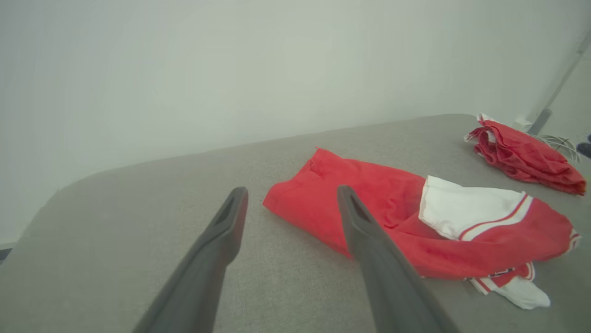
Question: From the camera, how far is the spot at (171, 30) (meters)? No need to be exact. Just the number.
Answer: 0.48

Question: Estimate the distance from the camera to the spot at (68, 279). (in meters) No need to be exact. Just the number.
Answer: 0.26

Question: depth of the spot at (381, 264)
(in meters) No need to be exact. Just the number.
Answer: 0.07

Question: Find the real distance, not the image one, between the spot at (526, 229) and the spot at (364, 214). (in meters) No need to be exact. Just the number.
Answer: 0.28

